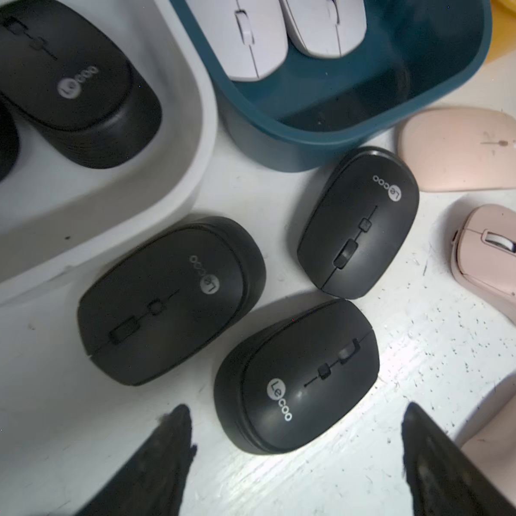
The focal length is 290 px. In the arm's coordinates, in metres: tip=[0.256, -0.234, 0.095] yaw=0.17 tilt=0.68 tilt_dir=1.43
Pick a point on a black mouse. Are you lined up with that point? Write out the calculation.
Black mouse: pixel (286, 380)
Where the gripper would land if lowered straight down: (270, 377)
Error right in the image ≈ 0.009 m
Error up in the image ≈ -0.002 m
Image right, in the arm's axes = (cos(yaw), sin(yaw)) = (cos(0.17), sin(0.17)) = (0.986, 0.169)
Image up, in the arm's axes = (-sin(yaw), cos(yaw)) = (-0.169, 0.986)
Move = error right × image right + error up × image up = 0.009 × (0.986, 0.169) + (-0.002) × (-0.169, 0.986) = (0.009, 0.000) m
Goal = tip + move = (0.256, -0.234) + (0.009, 0.000) = (0.265, -0.234) m
Distance to move = √(0.009² + 0.000²) = 0.009 m
Lined up (within 0.02 m)? 0.009 < 0.02, so yes
